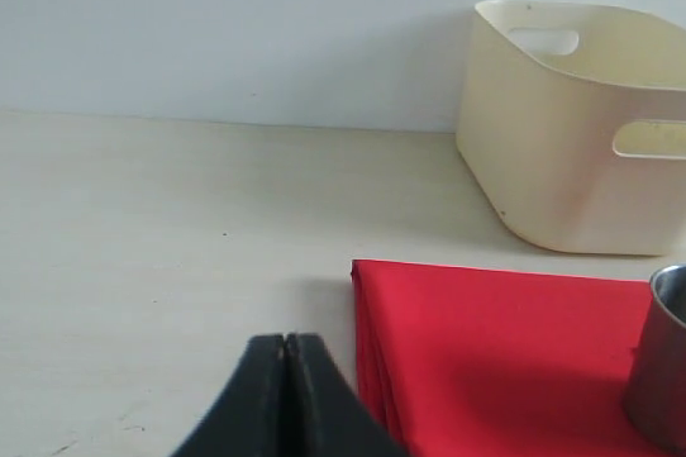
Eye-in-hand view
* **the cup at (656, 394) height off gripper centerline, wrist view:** down: 116 millimeters
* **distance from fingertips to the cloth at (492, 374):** 252 millimeters
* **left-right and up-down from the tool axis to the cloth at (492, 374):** right: 113 millimeters; down: 128 millimeters
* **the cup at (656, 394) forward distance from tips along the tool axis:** 152 millimeters
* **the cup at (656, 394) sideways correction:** right: 179 millimeters
